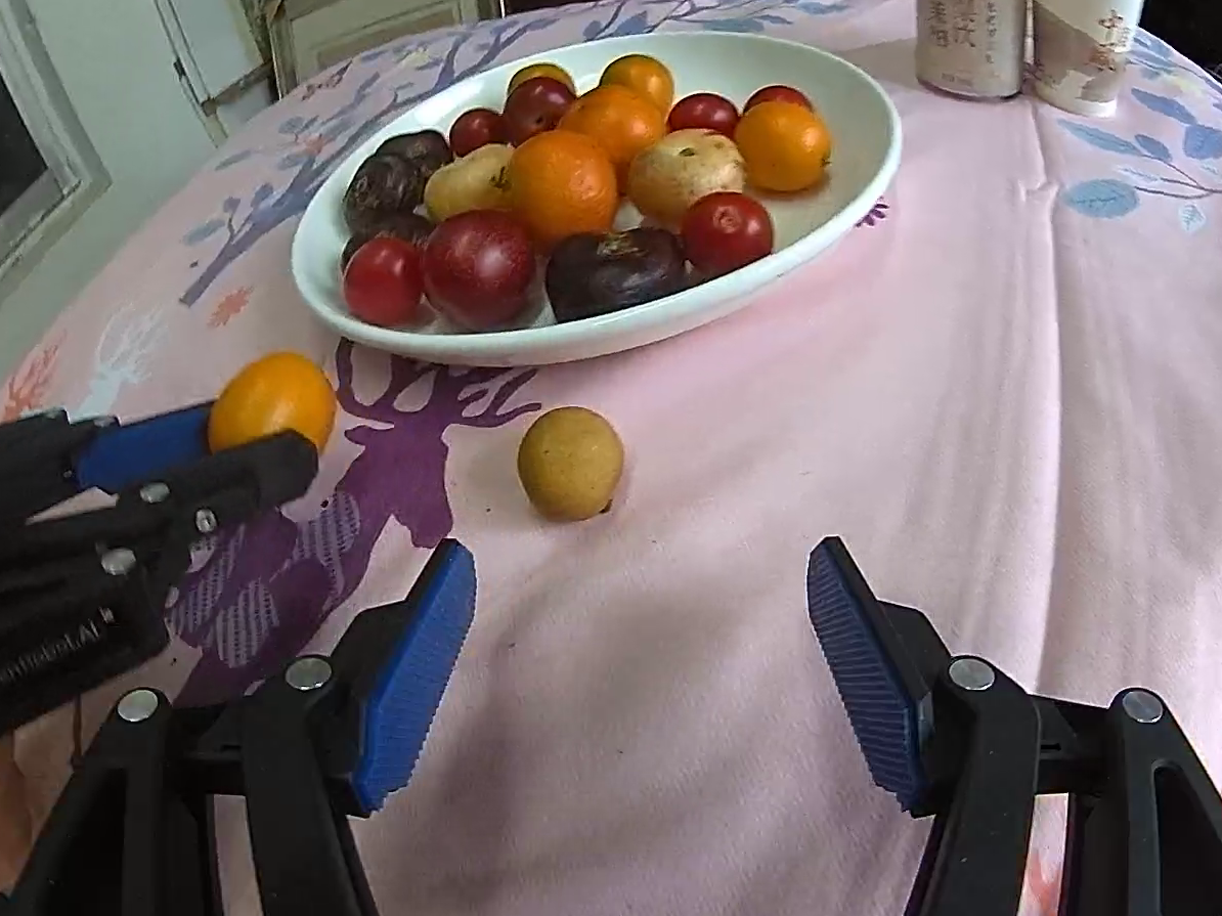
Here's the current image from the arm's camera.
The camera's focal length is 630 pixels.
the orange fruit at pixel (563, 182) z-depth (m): 0.20
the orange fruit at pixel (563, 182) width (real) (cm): 4
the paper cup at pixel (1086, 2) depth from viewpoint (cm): 21
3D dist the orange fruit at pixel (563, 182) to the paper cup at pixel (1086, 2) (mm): 272
